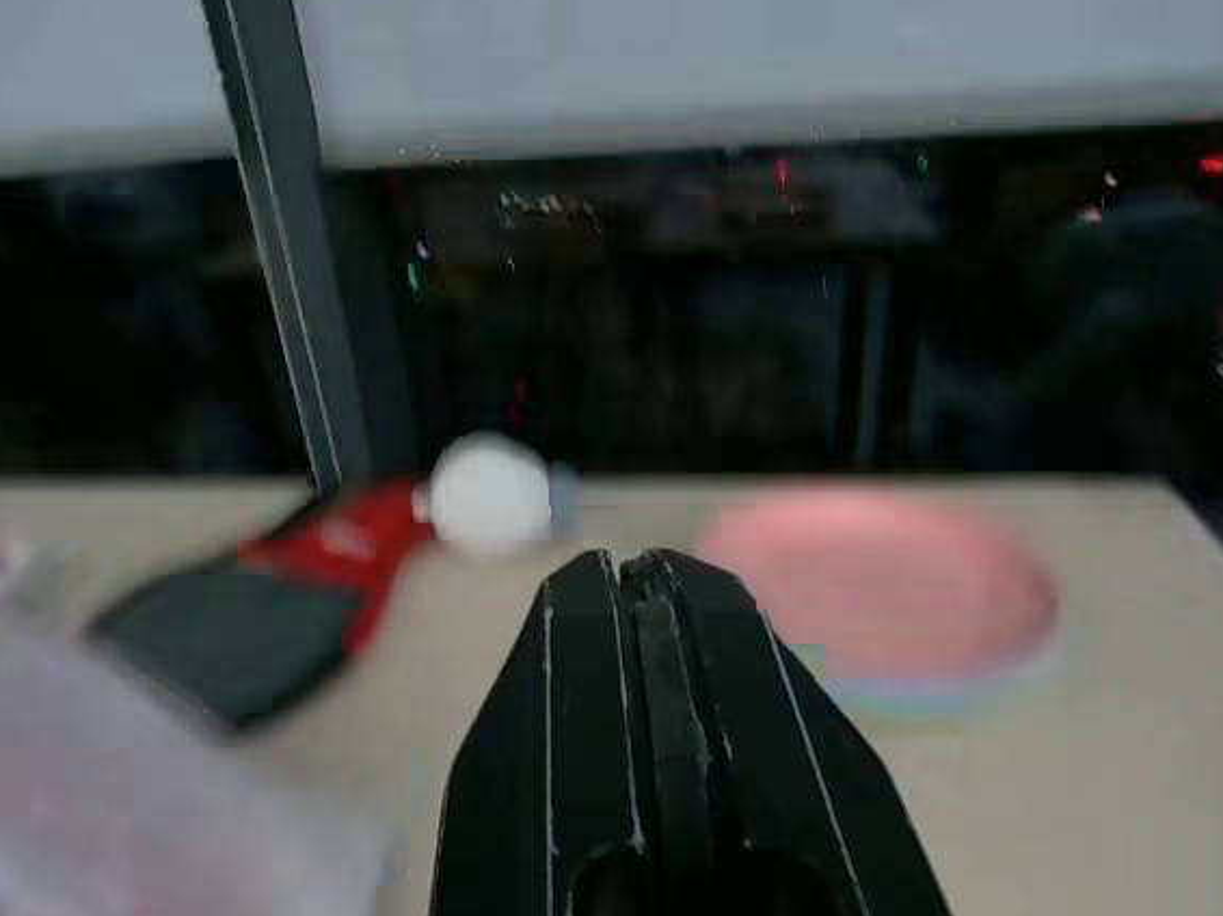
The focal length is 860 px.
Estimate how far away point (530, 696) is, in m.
0.069
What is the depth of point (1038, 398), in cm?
93.0
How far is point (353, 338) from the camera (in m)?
0.857
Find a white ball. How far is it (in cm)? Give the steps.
Pixel: (491, 495)
Edges: (428, 494), (549, 494)
Span in pixels = 549 - 428 = 121 px
Physical span ~ 8.1 cm
Distance = focal length * physical span / span in pixels = 860 * 8.1 / 121 = 57.6 cm
